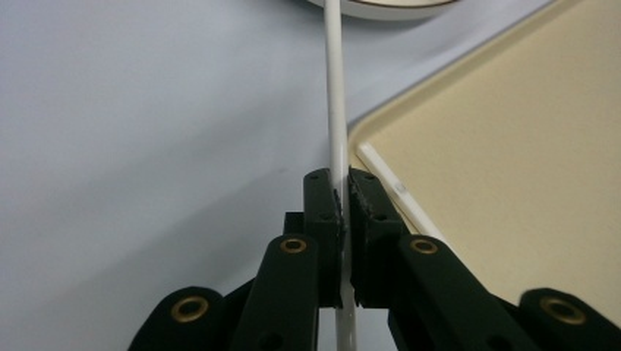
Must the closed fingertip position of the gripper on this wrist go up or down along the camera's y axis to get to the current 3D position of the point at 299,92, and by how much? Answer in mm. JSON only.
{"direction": "up", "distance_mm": 56}

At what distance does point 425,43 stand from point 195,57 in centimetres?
14.7

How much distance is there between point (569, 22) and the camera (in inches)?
9.13

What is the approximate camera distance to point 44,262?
0.450 feet

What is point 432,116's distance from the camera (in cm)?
18.6

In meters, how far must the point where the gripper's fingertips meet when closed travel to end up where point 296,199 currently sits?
0.050

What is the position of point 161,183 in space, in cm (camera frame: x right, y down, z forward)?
(-7.3, 0.4, 15.6)

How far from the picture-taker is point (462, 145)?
0.182 metres

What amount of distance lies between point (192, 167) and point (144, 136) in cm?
3.1

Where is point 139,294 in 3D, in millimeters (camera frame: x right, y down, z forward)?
(-75, 52, 138)

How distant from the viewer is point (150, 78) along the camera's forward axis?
17.4cm

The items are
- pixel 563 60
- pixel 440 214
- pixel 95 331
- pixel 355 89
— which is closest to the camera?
pixel 95 331

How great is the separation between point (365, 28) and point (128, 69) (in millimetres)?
145

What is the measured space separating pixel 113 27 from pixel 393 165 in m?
0.177

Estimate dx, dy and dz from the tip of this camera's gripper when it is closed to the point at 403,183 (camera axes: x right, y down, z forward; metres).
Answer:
(0.040, -0.003, 0.055)

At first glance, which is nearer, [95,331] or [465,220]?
[95,331]

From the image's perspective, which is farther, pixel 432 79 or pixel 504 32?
pixel 504 32

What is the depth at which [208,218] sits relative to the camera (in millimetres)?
153

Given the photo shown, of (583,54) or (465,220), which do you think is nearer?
(465,220)

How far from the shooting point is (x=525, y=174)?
0.180 meters

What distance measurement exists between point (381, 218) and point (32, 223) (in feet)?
0.515

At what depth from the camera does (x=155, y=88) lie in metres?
0.172

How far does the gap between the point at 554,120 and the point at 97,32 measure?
0.278 m

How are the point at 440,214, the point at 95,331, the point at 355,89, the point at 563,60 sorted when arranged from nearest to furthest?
the point at 95,331, the point at 440,214, the point at 355,89, the point at 563,60

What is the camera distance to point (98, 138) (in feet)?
0.523

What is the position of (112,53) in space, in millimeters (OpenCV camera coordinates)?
(-110, -68, 175)

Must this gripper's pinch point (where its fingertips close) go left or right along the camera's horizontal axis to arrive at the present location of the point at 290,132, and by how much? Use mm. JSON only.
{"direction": "left", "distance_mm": 20}
